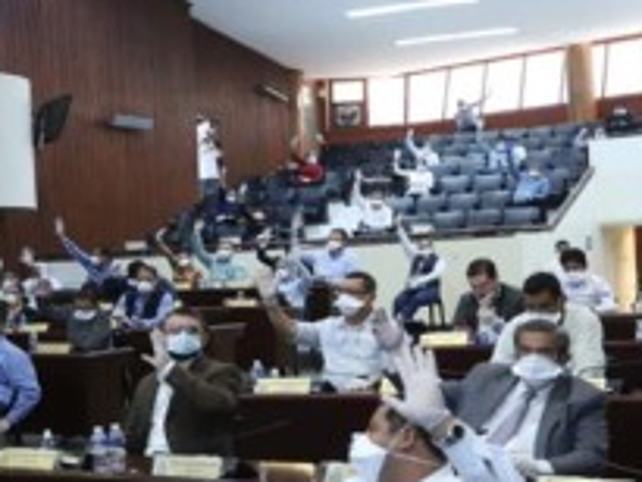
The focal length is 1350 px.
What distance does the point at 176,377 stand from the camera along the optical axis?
5349 mm

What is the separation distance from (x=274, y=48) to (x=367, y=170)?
4.14 meters

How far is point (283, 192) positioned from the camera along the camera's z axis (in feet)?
65.3

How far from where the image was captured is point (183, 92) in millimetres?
19345

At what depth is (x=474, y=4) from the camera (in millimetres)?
20636

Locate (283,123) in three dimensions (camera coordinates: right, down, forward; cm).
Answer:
(-67, -208, 2417)

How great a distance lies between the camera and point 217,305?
40.7 ft

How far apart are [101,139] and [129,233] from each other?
128 cm

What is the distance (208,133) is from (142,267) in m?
8.77

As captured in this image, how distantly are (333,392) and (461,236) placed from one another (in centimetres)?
800

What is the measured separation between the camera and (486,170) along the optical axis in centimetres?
1815

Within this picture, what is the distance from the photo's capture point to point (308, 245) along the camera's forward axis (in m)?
15.3

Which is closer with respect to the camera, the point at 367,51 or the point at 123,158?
the point at 123,158

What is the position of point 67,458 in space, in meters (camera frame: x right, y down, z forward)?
(-0.92, 0.79, 4.89)

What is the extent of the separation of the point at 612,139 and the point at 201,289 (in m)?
6.26

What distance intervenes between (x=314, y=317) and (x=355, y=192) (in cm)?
663

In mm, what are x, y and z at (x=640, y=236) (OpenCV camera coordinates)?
(4173, -57, 17603)

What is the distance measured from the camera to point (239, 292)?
42.4 feet

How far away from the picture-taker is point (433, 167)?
18.7 m
